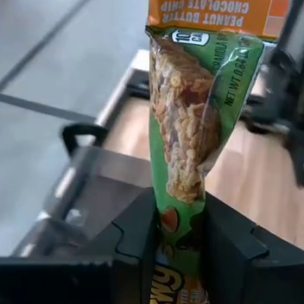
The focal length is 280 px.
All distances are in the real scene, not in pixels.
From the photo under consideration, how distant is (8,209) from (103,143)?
3.568ft

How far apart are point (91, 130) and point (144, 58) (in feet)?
0.957

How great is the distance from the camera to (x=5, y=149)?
5.441ft

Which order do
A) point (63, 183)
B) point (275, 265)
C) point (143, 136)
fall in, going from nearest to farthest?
point (275, 265), point (63, 183), point (143, 136)

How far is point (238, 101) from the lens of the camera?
8.2cm

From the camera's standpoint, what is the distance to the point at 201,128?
0.078m

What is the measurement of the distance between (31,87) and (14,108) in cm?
21.5

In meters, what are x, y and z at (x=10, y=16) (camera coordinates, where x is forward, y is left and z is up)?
(2.579, 1.303, 1.248)

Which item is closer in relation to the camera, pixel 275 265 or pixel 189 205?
pixel 275 265

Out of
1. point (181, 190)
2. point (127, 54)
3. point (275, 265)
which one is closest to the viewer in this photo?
point (275, 265)

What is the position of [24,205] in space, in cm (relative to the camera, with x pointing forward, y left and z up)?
(143.2, 65.5, -27.8)

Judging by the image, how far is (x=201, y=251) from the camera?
0.087 m

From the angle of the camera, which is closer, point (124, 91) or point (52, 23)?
point (124, 91)

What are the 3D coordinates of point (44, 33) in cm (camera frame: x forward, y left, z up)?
(240.0, 92.2, 101.1)

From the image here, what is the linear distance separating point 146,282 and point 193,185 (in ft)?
0.092

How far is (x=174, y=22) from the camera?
0.281ft

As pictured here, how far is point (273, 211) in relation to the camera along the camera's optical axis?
496 millimetres

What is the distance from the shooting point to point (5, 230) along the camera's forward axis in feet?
4.444

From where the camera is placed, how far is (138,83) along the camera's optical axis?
0.676 metres

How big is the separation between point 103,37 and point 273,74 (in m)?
1.972

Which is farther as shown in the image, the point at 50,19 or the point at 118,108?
the point at 50,19

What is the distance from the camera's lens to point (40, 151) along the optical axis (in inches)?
64.51

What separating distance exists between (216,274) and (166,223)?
0.76 inches
